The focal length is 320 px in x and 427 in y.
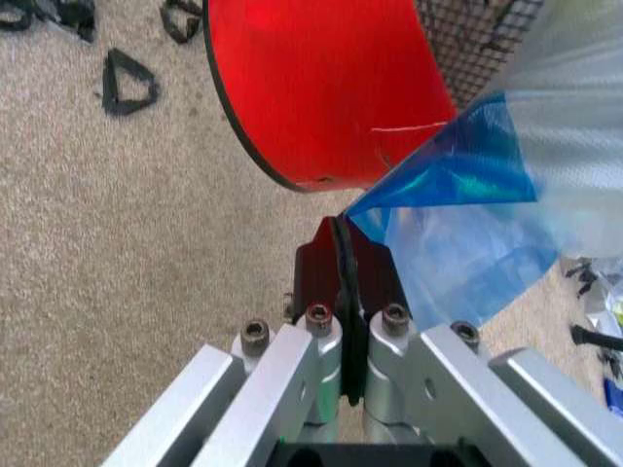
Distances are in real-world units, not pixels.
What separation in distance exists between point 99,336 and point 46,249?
0.08m

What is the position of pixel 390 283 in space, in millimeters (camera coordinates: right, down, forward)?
(27, 12, 105)

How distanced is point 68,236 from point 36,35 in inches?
6.71

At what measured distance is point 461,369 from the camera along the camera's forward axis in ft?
0.22

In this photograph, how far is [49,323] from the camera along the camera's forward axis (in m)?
0.27

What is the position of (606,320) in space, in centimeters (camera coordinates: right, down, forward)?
(69.3, 14.9, 73.4)

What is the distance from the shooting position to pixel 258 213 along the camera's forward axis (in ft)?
1.32

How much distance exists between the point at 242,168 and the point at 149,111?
4.63 inches

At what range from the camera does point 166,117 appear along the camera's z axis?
0.38 metres

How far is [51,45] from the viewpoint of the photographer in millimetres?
333

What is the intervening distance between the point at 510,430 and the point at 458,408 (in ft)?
0.04

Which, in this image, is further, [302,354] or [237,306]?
[237,306]

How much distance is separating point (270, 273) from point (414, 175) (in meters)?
0.28

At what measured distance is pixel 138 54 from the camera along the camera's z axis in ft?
1.24

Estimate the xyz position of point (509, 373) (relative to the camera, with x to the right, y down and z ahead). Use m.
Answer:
(0.046, 0.023, 0.072)

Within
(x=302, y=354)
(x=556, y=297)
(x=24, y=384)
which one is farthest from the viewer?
(x=556, y=297)

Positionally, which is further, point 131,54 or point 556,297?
point 556,297

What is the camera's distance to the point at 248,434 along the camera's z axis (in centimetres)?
5.7

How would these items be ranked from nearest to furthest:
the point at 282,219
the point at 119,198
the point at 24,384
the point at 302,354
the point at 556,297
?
1. the point at 302,354
2. the point at 24,384
3. the point at 119,198
4. the point at 282,219
5. the point at 556,297

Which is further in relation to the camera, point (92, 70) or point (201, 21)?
point (201, 21)

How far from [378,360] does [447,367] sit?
2.4 centimetres

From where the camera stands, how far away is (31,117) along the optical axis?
0.31m

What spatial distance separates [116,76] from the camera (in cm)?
35.9
